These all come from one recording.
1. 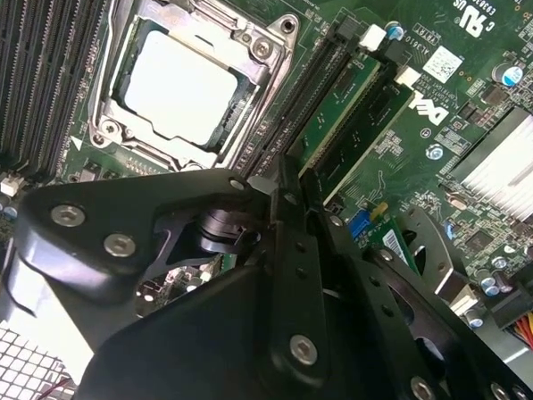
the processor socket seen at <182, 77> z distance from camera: 0.155m
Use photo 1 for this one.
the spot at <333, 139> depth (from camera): 0.169m
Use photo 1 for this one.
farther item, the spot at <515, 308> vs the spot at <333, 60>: the spot at <515, 308>
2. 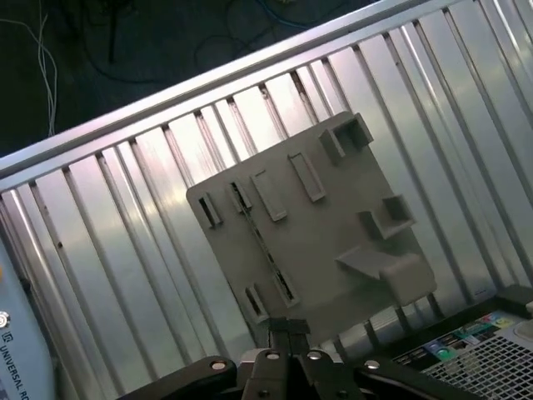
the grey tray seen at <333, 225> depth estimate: 0.363m
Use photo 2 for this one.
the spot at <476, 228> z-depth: 0.376m
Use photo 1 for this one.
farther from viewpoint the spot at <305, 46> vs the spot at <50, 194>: the spot at <305, 46>
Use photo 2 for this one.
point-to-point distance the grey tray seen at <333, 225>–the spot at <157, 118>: 0.229m
